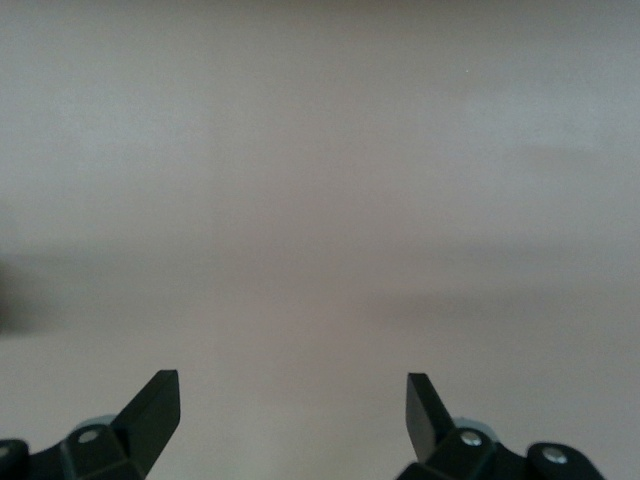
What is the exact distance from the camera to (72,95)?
518 millimetres

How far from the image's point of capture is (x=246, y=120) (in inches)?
20.91

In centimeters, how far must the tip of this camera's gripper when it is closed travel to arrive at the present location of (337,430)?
52.1

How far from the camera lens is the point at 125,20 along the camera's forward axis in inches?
19.82

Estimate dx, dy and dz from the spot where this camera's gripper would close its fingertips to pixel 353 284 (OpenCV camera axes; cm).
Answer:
(5.7, 0.4, 41.4)

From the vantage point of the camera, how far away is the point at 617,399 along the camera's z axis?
0.625 meters

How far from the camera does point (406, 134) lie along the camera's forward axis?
1.774 feet

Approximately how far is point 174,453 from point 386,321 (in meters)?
0.405

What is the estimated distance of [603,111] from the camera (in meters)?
0.542

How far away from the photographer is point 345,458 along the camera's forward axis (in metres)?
0.632

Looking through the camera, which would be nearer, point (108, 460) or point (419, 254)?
point (108, 460)

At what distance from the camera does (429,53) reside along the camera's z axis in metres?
0.522

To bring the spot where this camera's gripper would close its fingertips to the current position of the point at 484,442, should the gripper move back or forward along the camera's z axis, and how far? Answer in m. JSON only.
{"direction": "back", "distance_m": 0.064}

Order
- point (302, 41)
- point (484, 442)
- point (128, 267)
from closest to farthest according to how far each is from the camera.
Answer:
point (484, 442) → point (302, 41) → point (128, 267)

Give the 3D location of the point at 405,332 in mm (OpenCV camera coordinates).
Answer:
(127, 140, 594)

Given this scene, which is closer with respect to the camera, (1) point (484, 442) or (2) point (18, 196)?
(1) point (484, 442)

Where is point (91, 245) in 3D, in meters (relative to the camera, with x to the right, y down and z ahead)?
(-0.334, 0.006, 0.556)

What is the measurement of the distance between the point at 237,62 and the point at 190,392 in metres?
0.493

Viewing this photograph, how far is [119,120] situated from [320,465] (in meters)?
0.611

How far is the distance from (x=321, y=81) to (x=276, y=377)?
0.442 m

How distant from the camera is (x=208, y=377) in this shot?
599 millimetres

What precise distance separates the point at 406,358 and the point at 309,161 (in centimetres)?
33.5

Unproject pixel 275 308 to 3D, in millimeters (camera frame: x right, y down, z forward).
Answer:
(-70, 100, 581)

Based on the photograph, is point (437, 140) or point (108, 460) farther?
point (437, 140)

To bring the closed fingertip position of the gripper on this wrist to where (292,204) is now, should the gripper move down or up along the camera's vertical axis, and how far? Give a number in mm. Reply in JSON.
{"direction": "up", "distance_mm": 113}

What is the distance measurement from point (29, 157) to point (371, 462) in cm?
69.3

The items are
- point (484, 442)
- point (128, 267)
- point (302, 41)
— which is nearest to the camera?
point (484, 442)
